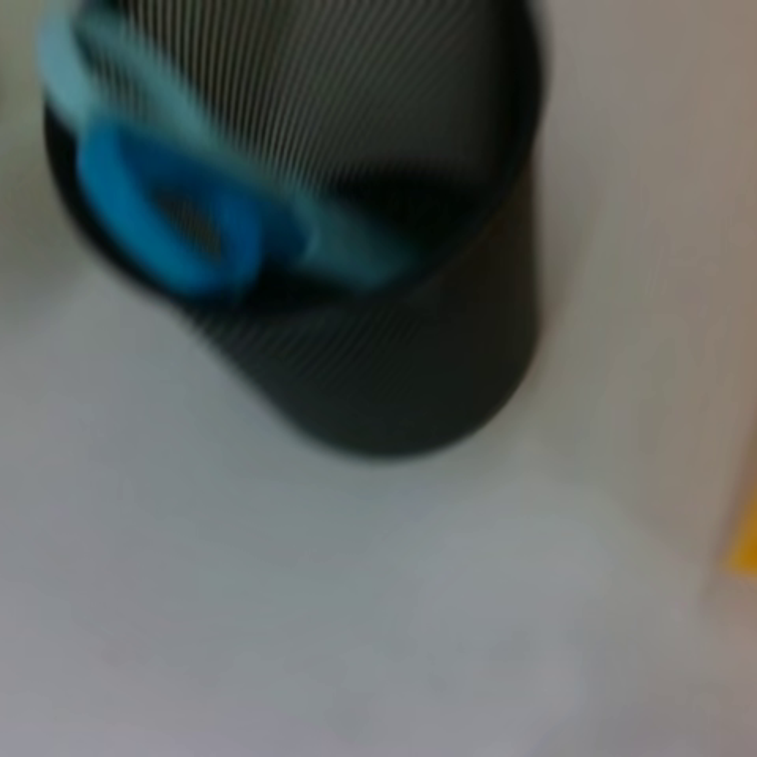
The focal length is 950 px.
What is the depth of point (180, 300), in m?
0.150
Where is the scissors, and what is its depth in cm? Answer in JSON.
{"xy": [169, 150], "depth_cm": 15.6}
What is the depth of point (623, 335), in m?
0.250
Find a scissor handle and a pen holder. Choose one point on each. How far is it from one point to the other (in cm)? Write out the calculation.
Scissor handle: at (128, 166), depth ~ 14.6 cm
Pen holder: at (398, 106), depth ~ 22.2 cm
Gap in the image plane ~ 4.6 cm
Depth gap = 22.2 - 14.6 = 7.6 cm
Distance = sqrt(gap in the image plane**2 + depth gap**2) = sqrt(4.6**2 + 7.6**2) = 8.9 cm
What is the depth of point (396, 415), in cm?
21.3
